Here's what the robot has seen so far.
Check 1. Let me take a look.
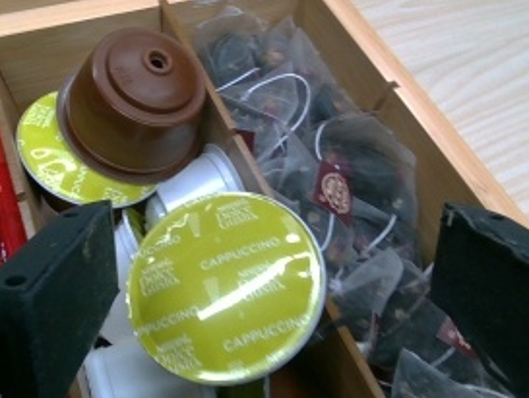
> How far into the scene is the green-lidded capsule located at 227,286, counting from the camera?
10.9 cm
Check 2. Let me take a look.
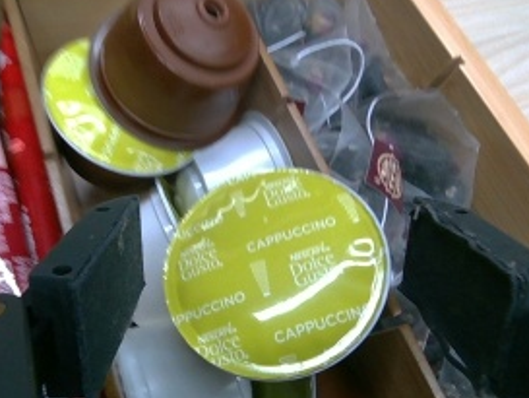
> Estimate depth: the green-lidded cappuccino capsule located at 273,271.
8.6 cm
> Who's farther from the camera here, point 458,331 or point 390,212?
point 390,212
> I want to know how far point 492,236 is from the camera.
8.0 cm
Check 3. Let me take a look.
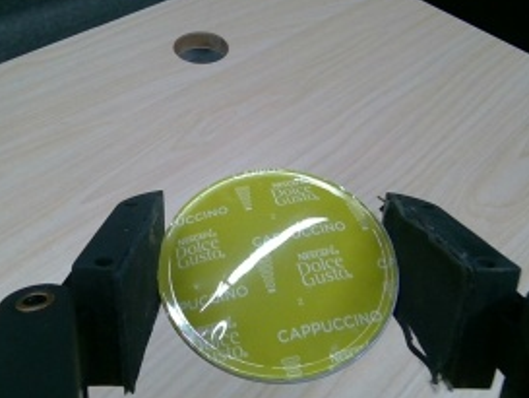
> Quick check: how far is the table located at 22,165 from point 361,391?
25.7 cm
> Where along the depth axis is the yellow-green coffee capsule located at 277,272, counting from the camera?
8.7 cm
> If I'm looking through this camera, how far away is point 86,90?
33.4 cm
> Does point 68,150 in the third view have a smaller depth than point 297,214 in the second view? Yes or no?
no
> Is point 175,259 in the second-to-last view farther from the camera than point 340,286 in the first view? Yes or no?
no
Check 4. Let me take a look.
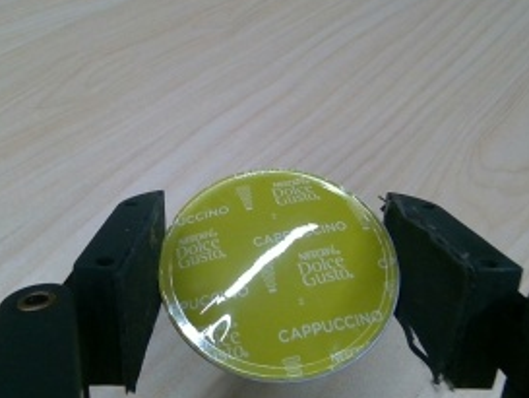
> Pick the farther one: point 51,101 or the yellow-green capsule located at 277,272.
point 51,101
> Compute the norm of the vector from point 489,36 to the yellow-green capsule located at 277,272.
26.2 cm
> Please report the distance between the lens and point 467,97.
23.8 cm
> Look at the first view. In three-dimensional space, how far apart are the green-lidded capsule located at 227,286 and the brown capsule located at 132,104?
6.3 cm
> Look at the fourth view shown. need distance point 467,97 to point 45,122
22.1 cm
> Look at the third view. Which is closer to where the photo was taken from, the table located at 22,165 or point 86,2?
the table located at 22,165
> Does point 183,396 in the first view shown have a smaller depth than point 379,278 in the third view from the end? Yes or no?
no
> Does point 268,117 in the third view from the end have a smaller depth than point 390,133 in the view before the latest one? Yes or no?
yes
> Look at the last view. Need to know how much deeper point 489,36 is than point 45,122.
7.8 cm
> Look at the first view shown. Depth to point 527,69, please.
31.2 cm
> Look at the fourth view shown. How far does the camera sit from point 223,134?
20.3 cm
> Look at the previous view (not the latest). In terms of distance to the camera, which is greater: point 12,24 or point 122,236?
point 12,24
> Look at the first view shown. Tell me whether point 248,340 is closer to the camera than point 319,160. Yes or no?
yes
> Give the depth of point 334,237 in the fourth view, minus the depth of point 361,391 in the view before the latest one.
-12.6 cm
